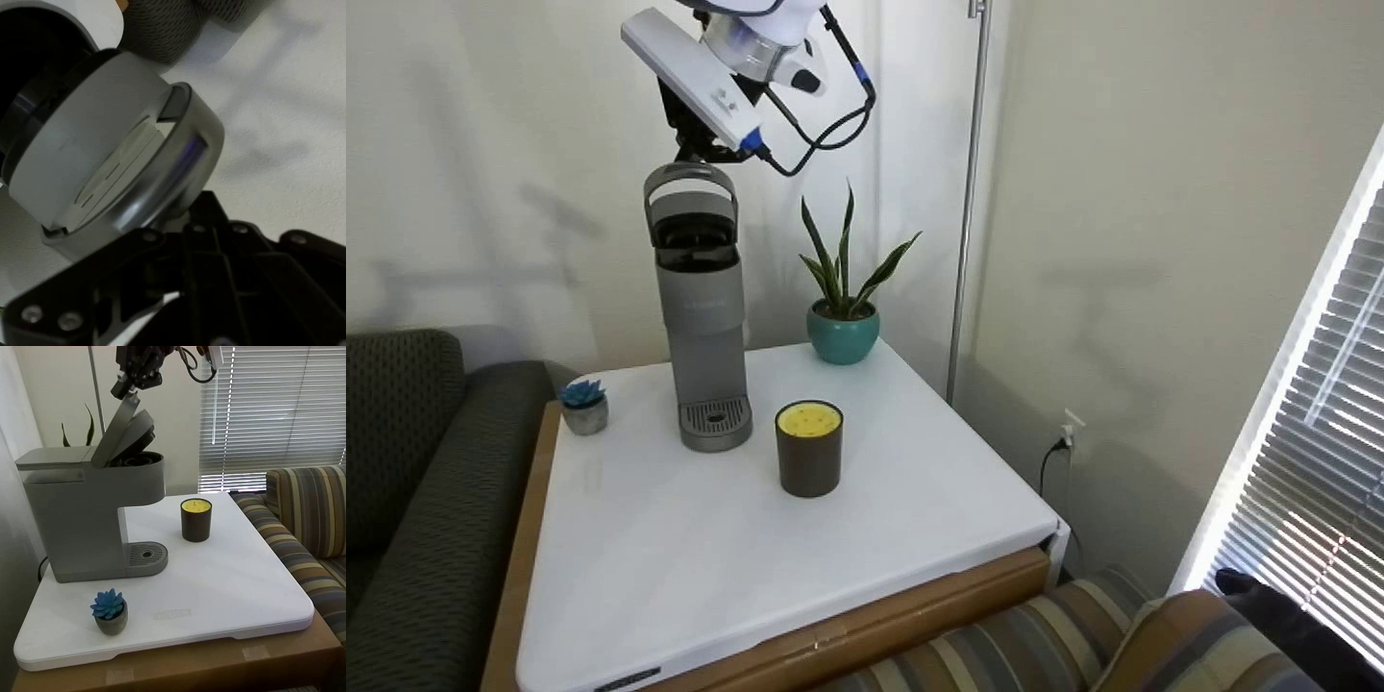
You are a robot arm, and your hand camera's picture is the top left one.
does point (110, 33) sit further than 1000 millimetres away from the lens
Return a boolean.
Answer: False
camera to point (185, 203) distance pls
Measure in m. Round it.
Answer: Around 0.16 metres.
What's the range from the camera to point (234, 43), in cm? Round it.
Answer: About 84 centimetres.
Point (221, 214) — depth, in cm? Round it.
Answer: Roughly 15 centimetres from the viewpoint.
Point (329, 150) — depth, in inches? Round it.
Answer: Around 27 inches.
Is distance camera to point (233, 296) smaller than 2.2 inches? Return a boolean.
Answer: False
